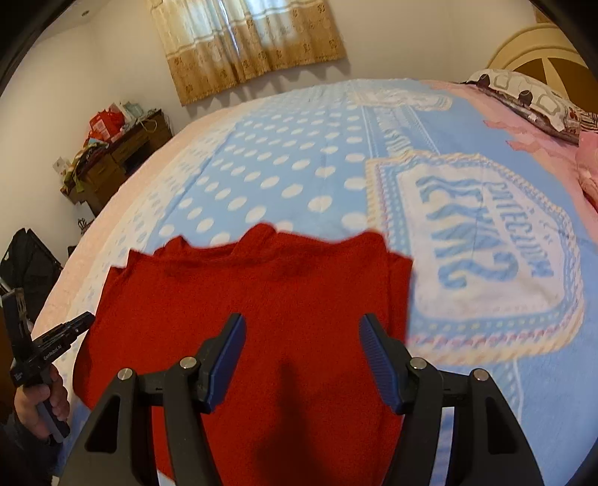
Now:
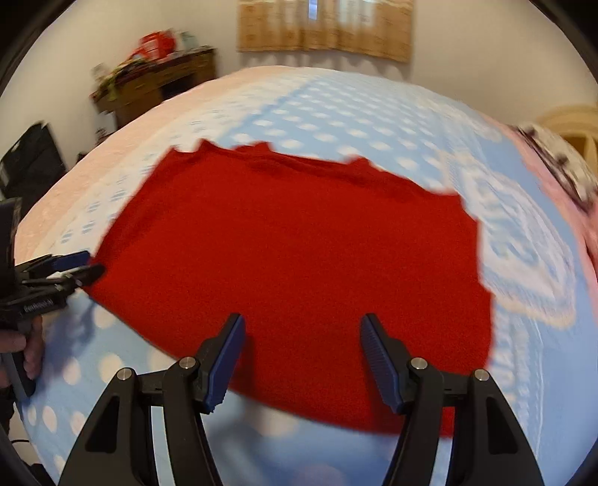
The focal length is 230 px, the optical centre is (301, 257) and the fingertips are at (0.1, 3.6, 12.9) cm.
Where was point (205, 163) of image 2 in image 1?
[134, 276]
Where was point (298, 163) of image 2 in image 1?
[199, 259]
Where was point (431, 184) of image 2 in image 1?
[348, 224]
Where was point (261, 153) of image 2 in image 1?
[172, 254]
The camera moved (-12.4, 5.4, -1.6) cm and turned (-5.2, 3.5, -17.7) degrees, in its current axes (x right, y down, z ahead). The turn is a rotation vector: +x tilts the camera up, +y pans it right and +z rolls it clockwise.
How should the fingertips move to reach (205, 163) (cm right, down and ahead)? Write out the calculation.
Match in image 1: (134, 276)
Lens distortion: too large to triangulate
Depth by eye ≈ 27.1 cm
Right of the camera ≈ -12.9 cm
Down from the camera ≈ -12.7 cm
Offset = (right, down, depth) − fingertips = (-12.9, -12.7, 27.1) − (0.1, 3.6, 12.9) = (-13.0, -16.3, 14.2) cm
Between the fingers? no
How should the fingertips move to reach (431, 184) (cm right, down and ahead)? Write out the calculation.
Match in image 1: (348, 224)
Lens distortion: too large to triangulate
Depth by eye ≈ 26.2 cm
Right of the camera ≈ 17.5 cm
Down from the camera ≈ -9.8 cm
Offset = (right, down, depth) − fingertips = (17.5, -9.8, 26.2) − (0.1, 3.6, 12.9) = (17.4, -13.4, 13.3) cm
Between the fingers? no
